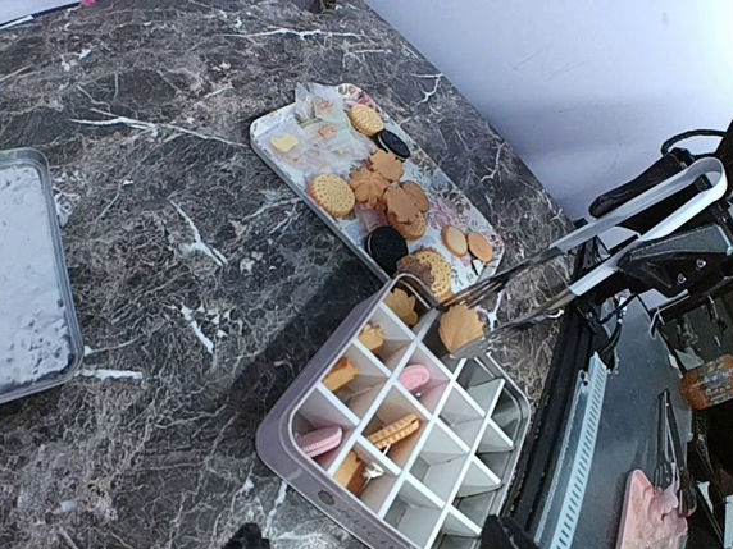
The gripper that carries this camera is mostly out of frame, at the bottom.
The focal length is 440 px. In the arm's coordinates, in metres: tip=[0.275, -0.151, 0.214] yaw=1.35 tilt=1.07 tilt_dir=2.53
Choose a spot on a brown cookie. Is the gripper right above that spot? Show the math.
Brown cookie: pixel (386, 165)
Spot straight below the gripper: (194, 530)
Offset right in the image ≈ 0.139 m
Offset up in the image ≈ 0.372 m
Image right, in the arm's axes = (cos(yaw), sin(yaw)) = (cos(1.35), sin(1.35)) = (0.219, 0.976)
Image up, in the arm's axes = (-sin(yaw), cos(yaw)) = (-0.976, 0.219)
Move = offset right · image right + offset up · image up = 0.139 · (0.219, 0.976) + 0.372 · (-0.976, 0.219) = (-0.333, 0.217) m
Target = tip + move = (0.275, -0.151) + (-0.333, 0.217) = (-0.058, 0.066) m
Length of the move = √((-0.333)² + 0.217²) = 0.397 m
Lined up (within 0.02 m)? 0.397 ≥ 0.02, so no
